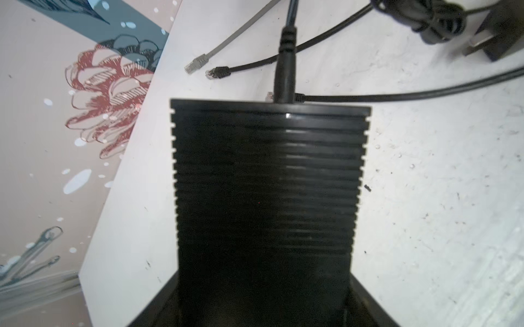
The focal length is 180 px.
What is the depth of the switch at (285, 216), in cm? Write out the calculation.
Real size: about 6.4 cm
Edge pixels: (176, 212), (356, 219)
Size in pixels = sqrt((356 - 176)^2 + (219 - 212)^2) = 180 px
Distance from the camera = focal length * real size / size in pixels = 180 * 6.4 / 180 = 6.4 cm
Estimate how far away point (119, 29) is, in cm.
35.5
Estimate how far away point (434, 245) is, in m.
0.141
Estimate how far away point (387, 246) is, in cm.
15.5
